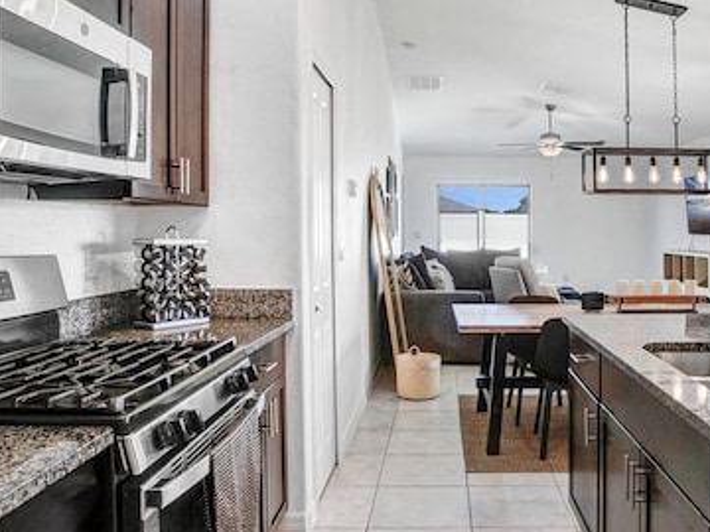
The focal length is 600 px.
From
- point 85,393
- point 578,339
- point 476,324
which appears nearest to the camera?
point 85,393

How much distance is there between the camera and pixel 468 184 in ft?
34.6

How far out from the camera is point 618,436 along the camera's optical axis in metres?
1.71

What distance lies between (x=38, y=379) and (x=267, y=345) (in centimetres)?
94

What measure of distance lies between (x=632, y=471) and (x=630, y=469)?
2 cm

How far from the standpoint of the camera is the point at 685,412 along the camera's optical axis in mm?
1144

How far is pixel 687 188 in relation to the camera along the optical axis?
4.22m

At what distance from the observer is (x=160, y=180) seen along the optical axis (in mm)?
2285

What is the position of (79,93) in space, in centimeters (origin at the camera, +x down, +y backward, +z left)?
(-46, -169, 70)

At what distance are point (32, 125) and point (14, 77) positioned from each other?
0.11 m

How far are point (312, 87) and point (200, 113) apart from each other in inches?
20.3

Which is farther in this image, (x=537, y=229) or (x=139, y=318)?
(x=537, y=229)

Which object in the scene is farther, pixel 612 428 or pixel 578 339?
pixel 578 339

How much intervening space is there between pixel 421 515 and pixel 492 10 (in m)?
3.42

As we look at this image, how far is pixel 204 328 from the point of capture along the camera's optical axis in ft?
8.01

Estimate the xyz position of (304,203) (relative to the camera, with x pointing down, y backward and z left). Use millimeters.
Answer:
(-270, -2611, 196)

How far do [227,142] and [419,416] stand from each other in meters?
2.34

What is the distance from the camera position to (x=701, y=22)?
12.1 feet

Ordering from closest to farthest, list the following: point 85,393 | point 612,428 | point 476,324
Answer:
point 85,393 → point 612,428 → point 476,324

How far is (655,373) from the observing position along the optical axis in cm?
143

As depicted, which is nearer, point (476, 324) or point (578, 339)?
point (578, 339)

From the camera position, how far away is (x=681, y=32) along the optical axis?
12.8 ft

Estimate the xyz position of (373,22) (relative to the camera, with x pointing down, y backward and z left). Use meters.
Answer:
(-1.99, -4.81, -0.17)
